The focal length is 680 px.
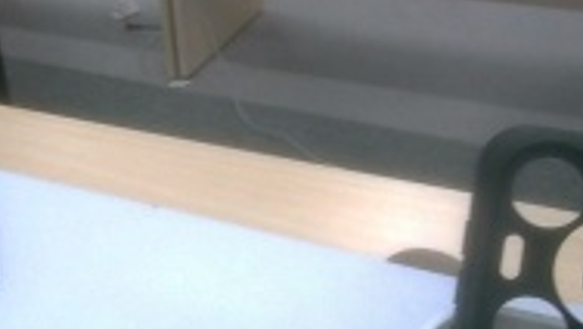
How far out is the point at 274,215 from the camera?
0.407m

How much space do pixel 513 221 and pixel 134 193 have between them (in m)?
0.288

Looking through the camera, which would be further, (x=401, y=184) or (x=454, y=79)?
(x=454, y=79)

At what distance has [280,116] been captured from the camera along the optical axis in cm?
173.0

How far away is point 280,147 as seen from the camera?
1612 millimetres

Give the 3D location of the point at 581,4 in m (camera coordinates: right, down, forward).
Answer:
(0.615, -0.343, 1.482)

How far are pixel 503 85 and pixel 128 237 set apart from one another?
66.10 inches

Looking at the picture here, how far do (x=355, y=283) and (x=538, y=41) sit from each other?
1972mm

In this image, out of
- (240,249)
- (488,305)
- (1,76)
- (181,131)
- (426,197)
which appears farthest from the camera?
(181,131)

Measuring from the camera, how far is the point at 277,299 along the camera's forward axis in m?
0.328

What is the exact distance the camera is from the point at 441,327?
0.628 ft

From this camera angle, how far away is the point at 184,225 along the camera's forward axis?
37.1cm

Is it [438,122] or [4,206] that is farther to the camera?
[438,122]

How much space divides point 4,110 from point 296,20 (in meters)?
1.802

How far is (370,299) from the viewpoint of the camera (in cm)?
33.0

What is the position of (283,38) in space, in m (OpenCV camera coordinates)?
(-0.028, -0.399, 2.122)

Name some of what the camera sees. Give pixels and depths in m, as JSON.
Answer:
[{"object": "phone case", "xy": [538, 277], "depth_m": 0.180}]

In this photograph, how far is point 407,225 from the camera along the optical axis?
40.1 cm
